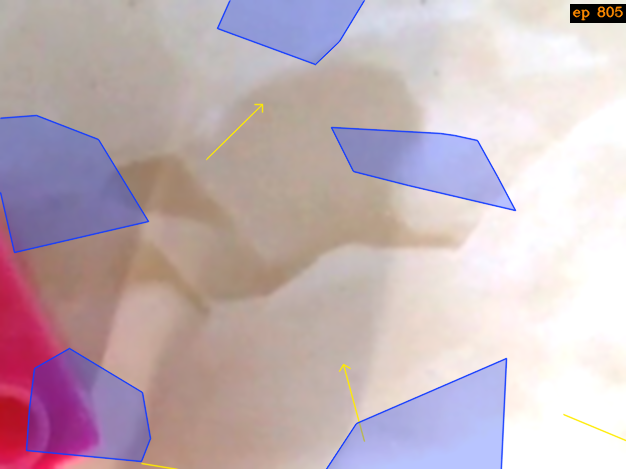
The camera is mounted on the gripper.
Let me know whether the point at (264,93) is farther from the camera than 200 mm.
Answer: No.
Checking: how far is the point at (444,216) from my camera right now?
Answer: About 125 mm.
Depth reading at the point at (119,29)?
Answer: About 112 mm.
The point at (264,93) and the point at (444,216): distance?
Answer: About 29 mm.
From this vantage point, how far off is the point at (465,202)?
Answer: About 126 mm.
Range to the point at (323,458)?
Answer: About 124 mm.
